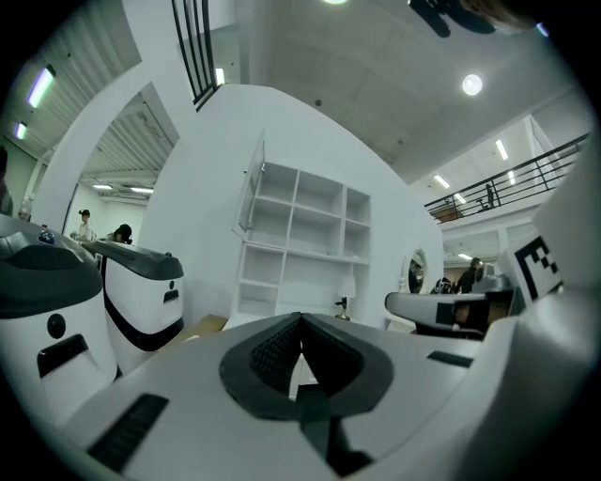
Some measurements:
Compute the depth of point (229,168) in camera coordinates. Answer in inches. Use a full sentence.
From where the picture was taken, point (229,168) is about 47.3in away.
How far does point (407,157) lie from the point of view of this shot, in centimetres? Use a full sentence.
From where the picture was taken, point (407,157) is about 408.3cm away.
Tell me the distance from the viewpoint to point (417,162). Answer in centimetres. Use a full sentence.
The distance from the camera to point (417,162) is 389.8cm.
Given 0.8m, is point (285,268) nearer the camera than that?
no
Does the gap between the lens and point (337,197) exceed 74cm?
yes
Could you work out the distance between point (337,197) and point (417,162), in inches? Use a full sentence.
Taking depth into account, point (337,197) and point (417,162) are 213.9in apart.
